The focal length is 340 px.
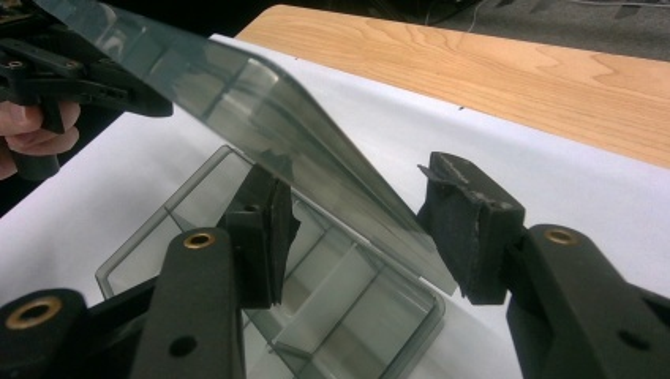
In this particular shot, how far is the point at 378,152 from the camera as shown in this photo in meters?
0.256

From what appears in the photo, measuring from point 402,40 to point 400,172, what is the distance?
0.187 metres

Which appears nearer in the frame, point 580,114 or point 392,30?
point 580,114

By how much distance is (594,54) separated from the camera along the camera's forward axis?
10.13 inches

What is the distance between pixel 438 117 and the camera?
0.252 meters

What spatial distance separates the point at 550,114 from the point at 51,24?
33.6cm

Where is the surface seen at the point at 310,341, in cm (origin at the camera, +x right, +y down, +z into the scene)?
(-1.3, 8.2, 18.4)

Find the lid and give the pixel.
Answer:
(261, 111)

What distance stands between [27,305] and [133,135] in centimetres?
42.1

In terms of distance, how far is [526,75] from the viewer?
10.62 inches

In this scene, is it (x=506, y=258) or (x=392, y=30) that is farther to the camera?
(x=392, y=30)

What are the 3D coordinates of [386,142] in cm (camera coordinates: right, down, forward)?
(3.9, -3.5, 25.9)

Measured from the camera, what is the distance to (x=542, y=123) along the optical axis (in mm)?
241

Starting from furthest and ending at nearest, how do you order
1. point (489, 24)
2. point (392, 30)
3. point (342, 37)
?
point (489, 24)
point (342, 37)
point (392, 30)

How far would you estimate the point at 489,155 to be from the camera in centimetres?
21.9

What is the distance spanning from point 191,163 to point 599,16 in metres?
1.376

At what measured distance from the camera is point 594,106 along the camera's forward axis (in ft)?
0.766

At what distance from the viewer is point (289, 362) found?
179mm
